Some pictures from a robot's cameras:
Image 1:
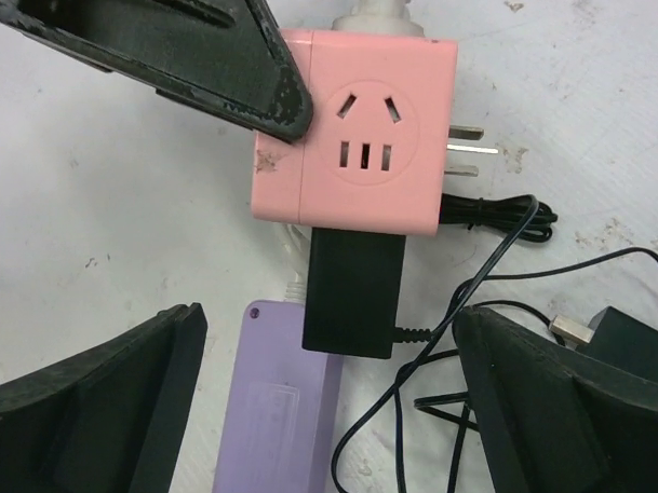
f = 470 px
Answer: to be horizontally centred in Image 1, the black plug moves left.
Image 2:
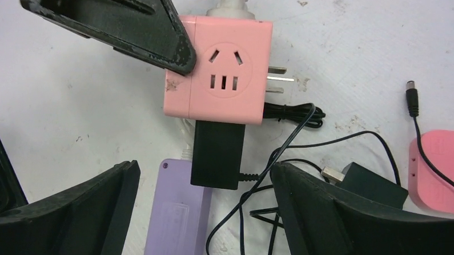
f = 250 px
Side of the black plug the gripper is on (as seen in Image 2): left
